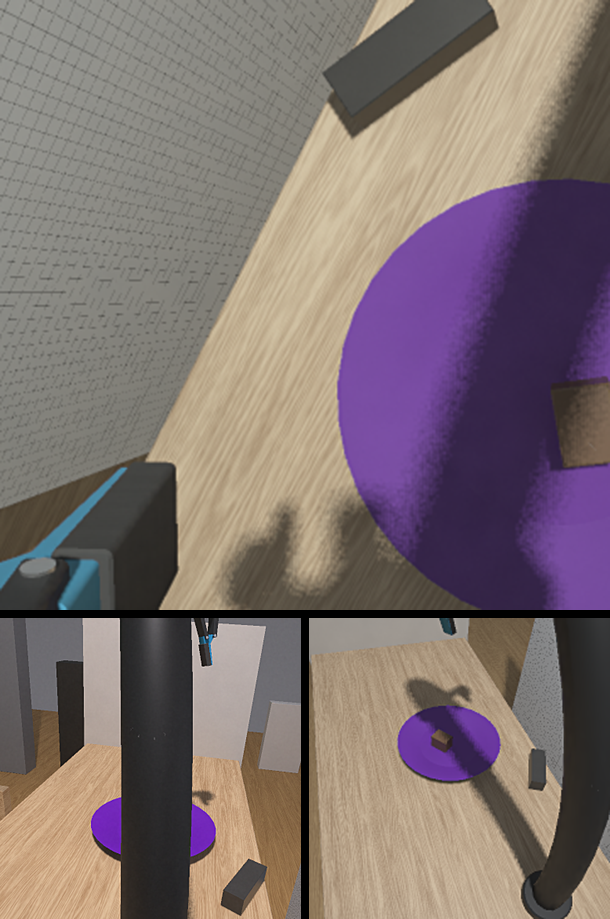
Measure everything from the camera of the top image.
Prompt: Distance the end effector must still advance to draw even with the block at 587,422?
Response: Along the gripper's pointing direction, the block at 587,422 lies ahead of the fingertips by 0.268 m.

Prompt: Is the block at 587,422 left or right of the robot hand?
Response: To reach the block at 587,422, the hand has to go right.

